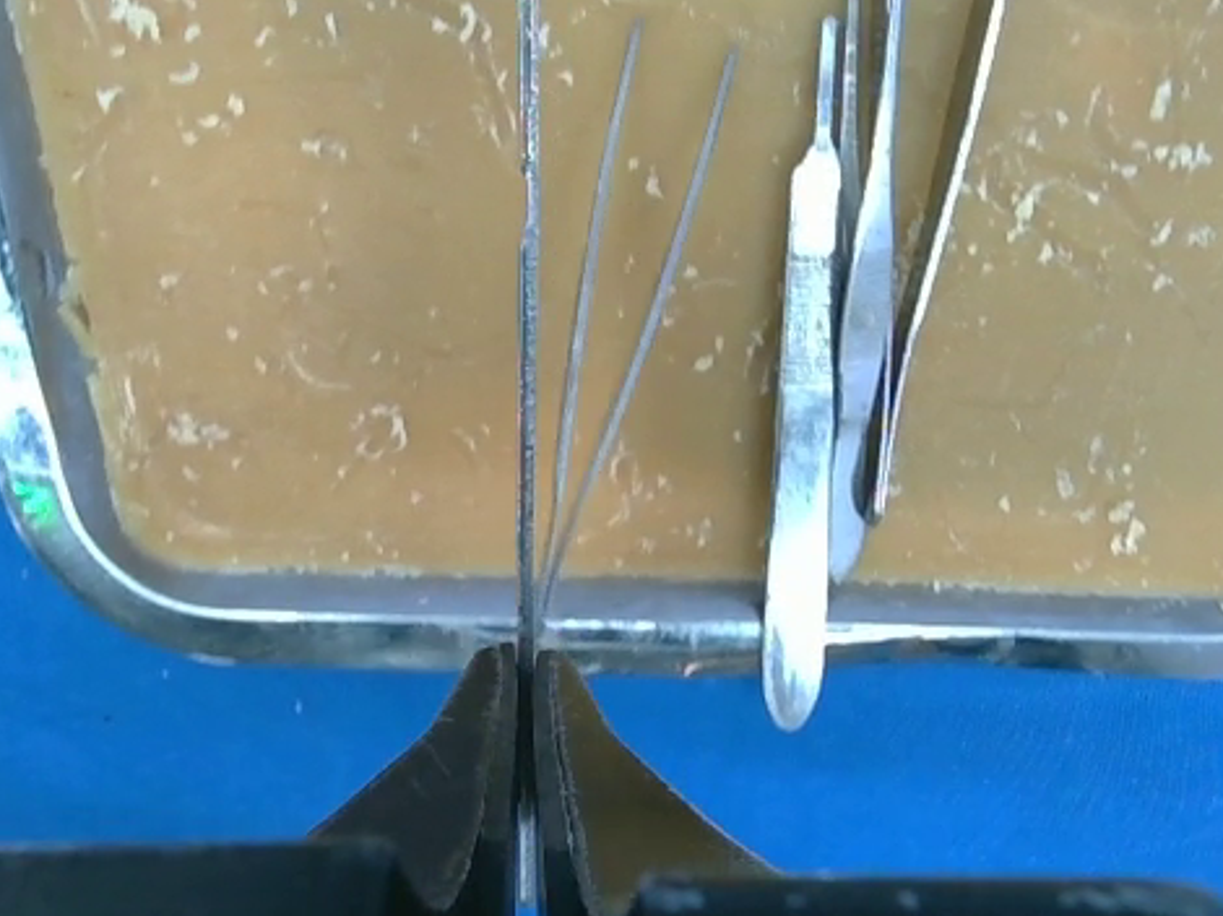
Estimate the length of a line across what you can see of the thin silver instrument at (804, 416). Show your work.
Real size ≈ 12.2 cm
Endpoints: (790, 729), (823, 25)
Size in pixels = √((823 - 790)² + (729 - 25)²) = 705 px
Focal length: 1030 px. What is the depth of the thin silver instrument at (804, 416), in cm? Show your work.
Distance from the camera = focal length · real size / size in pixels = 1030 · 12.2 / 705 = 17.8 cm
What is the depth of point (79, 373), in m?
0.18
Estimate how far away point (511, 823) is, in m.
0.09
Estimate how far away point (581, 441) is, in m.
0.18
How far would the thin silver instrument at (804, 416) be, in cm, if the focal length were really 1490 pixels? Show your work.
Distance from the camera = focal length · real size / size in pixels = 1490 · 12.2 / 705 = 25.8 cm
